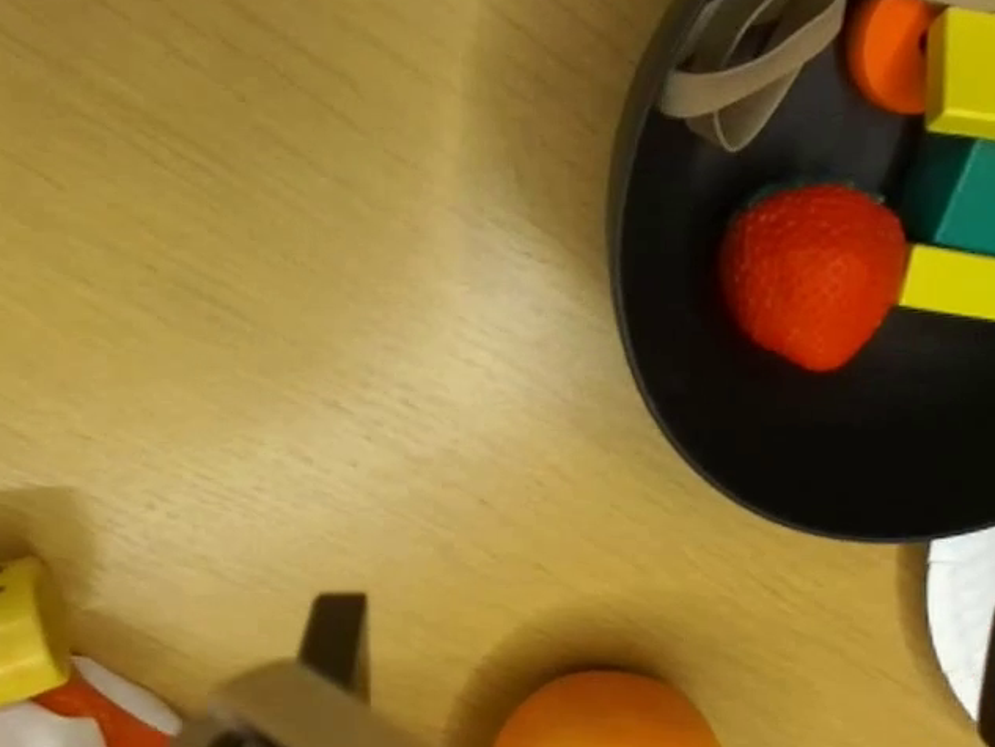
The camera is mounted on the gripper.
Input: How wide is the strawberry from the gripper's point of view?
Output: about 0.045 m
